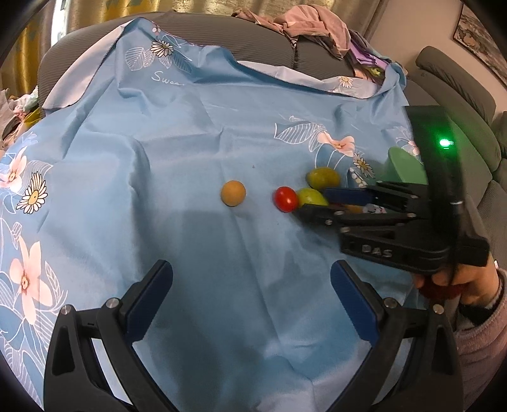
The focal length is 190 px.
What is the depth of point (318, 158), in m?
0.28
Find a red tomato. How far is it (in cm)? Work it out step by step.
Position in the image: (285, 199)
Edges: (277, 189), (294, 210)
Apparent span = sqrt((294 - 277)**2 + (210 - 189)**2) = 27 px
True span ~ 3.0 cm
Distance = focal length * true span / apparent span = 190 * 3.0 / 27 = 21.1 cm
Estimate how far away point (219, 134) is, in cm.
23.1
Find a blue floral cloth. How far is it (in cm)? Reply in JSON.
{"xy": [189, 133], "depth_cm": 21.3}
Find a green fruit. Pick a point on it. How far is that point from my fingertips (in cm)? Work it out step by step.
Where the fingertips would meet: at (253, 257), depth ~ 13.1 cm
Green fruit: at (311, 196), depth ~ 20.7 cm
Ahead = object depth - fingertip depth = 20.7 - 13.1 = 7.6 cm
Right of the fingertips ~ 6.2 cm
Down from the fingertips ~ -4.6 cm
Straight-line distance = sqrt(ahead**2 + right**2 + down**2) = sqrt(7.6**2 + 6.2**2 + (-4.6)**2) = 10.8 cm
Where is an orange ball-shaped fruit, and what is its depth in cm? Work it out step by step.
Position in the image: (233, 193)
Edges: (223, 202), (242, 184)
Apparent span = sqrt((242 - 223)**2 + (202 - 184)**2) = 26 px
True span ~ 2.7 cm
Distance = focal length * true span / apparent span = 190 * 2.7 / 26 = 19.7 cm
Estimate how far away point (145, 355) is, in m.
0.09
